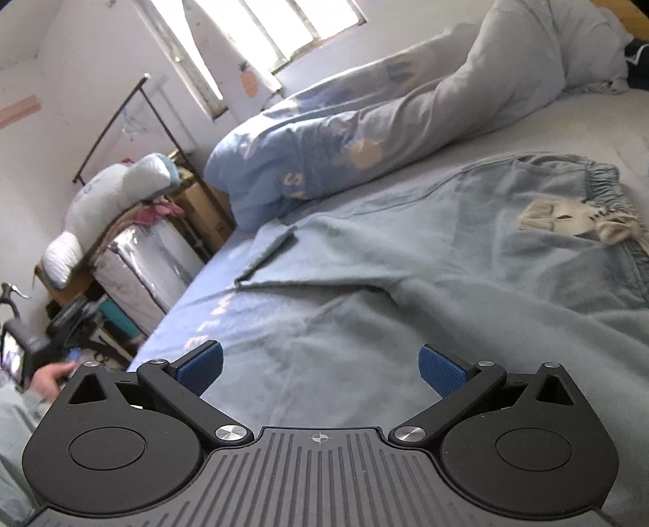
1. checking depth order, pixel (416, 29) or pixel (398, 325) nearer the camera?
Pixel (398, 325).
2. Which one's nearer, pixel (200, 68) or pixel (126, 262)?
Pixel (126, 262).
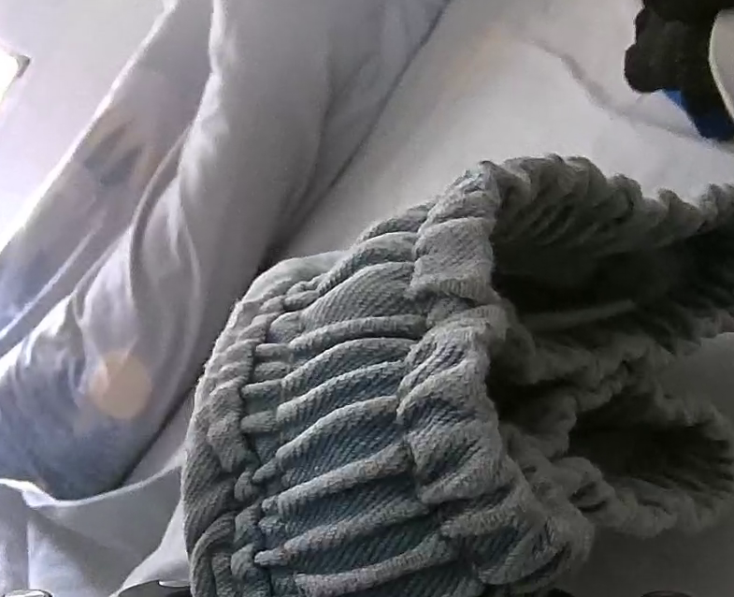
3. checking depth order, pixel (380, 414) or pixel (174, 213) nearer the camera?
Pixel (380, 414).
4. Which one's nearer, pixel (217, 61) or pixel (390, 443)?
Pixel (390, 443).
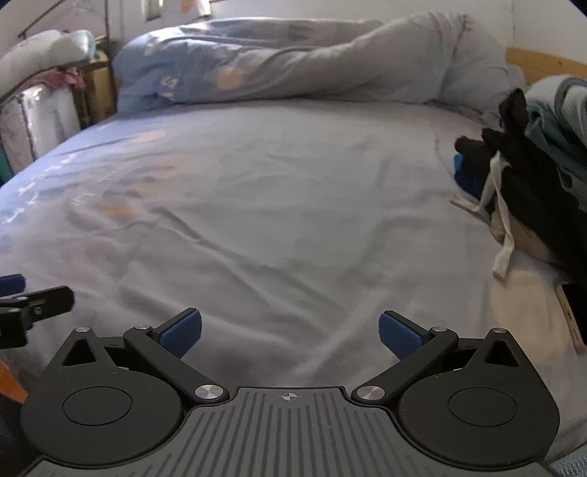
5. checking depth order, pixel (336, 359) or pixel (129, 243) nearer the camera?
Pixel (336, 359).
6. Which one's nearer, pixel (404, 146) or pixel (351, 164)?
Pixel (351, 164).
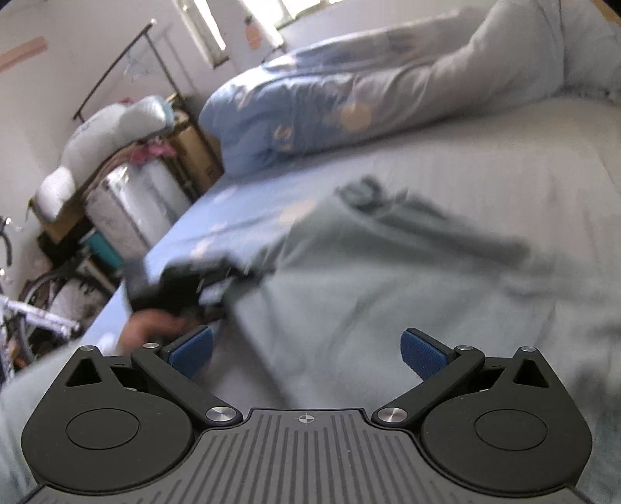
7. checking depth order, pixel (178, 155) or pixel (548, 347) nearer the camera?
Pixel (548, 347).
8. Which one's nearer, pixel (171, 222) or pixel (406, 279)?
Pixel (406, 279).
